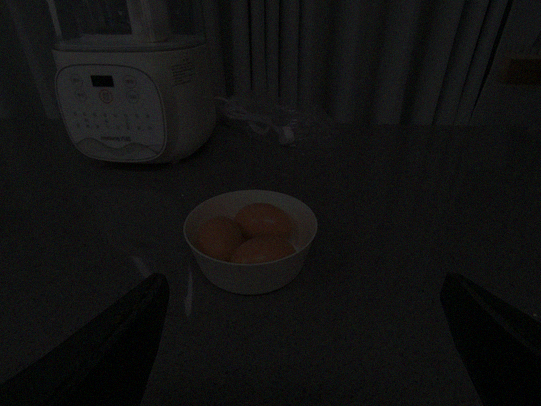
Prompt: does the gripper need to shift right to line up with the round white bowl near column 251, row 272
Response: nope

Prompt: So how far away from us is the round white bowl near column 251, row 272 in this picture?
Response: 26.4 centimeters

